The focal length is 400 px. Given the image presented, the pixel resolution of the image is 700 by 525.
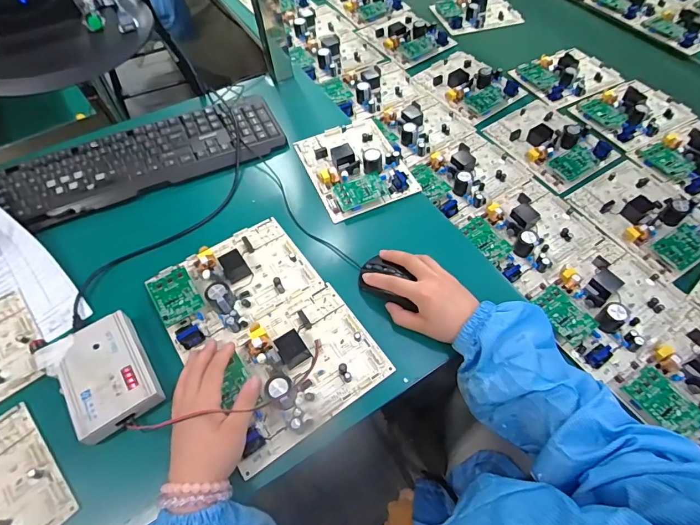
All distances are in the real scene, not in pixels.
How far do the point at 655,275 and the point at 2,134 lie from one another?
140.8 centimetres

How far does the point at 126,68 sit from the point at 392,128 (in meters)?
1.726

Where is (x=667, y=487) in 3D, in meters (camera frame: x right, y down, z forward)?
(0.251, 0.177, 0.302)

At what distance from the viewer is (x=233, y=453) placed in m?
0.391

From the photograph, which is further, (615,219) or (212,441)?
(615,219)

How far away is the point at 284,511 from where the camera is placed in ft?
3.334

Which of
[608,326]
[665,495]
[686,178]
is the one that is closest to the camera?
[665,495]

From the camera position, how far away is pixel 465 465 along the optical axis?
2.049ft

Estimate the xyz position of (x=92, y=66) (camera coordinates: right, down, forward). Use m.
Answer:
(-0.319, -0.244, 0.519)

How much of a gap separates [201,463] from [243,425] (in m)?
0.048

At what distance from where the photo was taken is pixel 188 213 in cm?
61.6

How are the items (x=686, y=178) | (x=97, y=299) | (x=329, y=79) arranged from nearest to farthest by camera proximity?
(x=97, y=299) → (x=686, y=178) → (x=329, y=79)

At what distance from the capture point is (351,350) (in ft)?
1.544

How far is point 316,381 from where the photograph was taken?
1.486ft

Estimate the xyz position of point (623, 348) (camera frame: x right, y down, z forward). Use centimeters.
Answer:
(33.9, 10.6, 47.9)

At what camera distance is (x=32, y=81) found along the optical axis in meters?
0.515

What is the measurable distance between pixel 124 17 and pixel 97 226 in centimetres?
28.0

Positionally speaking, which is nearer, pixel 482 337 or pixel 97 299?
pixel 482 337

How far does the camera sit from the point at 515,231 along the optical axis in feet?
1.878

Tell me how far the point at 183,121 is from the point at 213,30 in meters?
1.241

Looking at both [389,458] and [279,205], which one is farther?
[389,458]

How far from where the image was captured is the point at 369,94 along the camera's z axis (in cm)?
75.9

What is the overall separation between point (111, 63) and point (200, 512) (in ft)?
1.734
